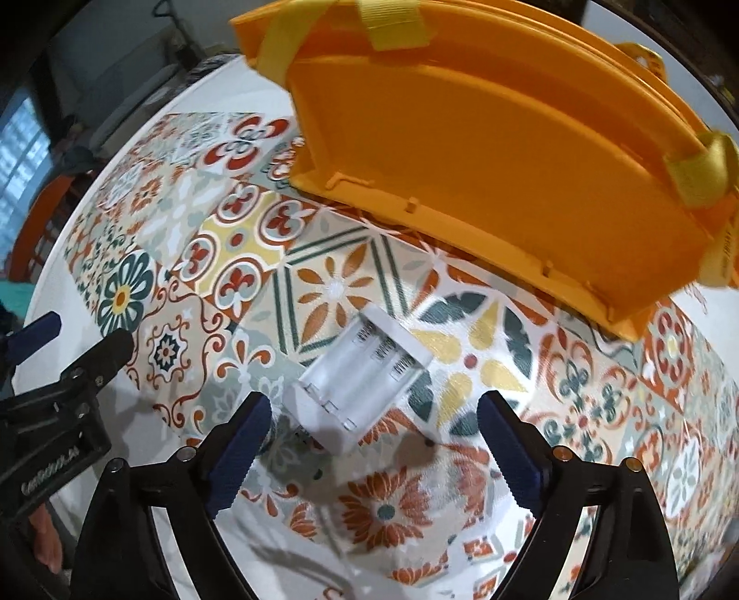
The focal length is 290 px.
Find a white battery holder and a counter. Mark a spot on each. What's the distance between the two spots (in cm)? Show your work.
White battery holder: at (358, 383), depth ≈ 15.1 cm
Counter: at (577, 387), depth ≈ 14.7 cm
Offset across the image ≈ 14.1 cm
Depth offset = 15.1 − 14.7 = 0.4 cm
Distance = √(offset across the image² + depth offset²) = √(14.1² + 0.4²) = 14.1 cm
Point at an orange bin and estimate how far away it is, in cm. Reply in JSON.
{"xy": [485, 152], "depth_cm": 10.5}
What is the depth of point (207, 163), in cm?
22.8
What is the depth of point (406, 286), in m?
0.173
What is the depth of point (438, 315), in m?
0.166
